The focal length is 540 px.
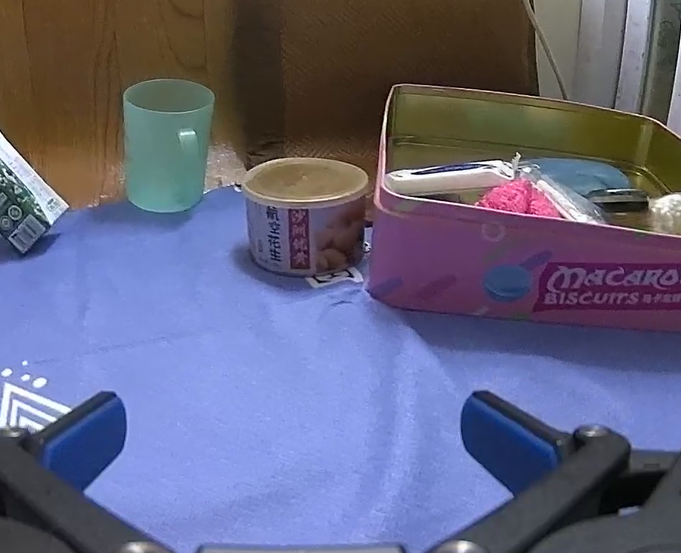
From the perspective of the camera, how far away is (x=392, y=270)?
0.309 metres

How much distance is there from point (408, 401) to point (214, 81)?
0.399 meters

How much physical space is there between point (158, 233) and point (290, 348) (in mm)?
184

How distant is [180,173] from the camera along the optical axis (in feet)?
1.384

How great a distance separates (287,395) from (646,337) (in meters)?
0.225

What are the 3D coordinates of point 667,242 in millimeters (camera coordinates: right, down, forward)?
(189, -19, 267)

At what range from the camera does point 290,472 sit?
0.216 meters

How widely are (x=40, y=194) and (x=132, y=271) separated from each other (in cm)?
11.4

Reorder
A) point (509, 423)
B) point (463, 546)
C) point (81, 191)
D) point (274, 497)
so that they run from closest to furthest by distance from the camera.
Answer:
1. point (463, 546)
2. point (509, 423)
3. point (274, 497)
4. point (81, 191)

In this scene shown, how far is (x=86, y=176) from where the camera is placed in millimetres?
492

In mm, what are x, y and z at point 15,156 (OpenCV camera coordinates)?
(-262, -98, 371)

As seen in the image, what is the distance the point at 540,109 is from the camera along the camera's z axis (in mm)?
532

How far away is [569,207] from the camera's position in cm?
33.8

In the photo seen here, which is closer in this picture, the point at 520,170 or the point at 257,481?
the point at 257,481

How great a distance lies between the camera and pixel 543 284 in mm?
296

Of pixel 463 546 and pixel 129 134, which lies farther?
pixel 129 134

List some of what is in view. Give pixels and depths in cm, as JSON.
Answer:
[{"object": "blue tablecloth", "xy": [259, 353], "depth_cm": 28.1}]

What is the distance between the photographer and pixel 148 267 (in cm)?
35.7
